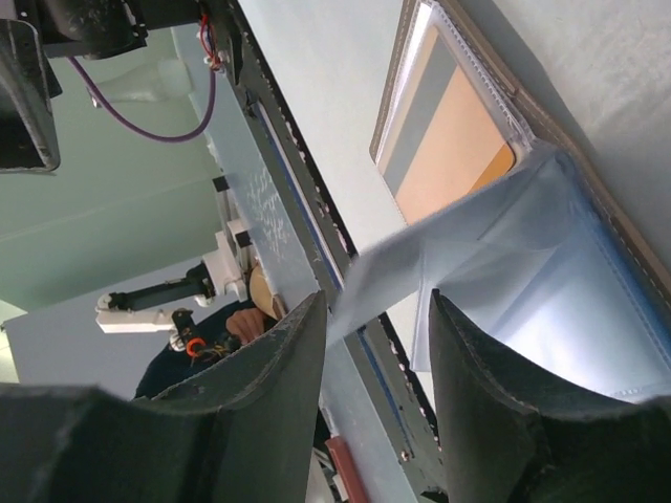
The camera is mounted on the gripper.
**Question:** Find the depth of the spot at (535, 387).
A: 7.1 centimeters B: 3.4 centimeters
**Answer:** A

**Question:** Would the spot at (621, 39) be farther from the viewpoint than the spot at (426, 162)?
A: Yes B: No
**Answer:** B

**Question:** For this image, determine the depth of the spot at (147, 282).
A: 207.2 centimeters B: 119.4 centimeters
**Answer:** A

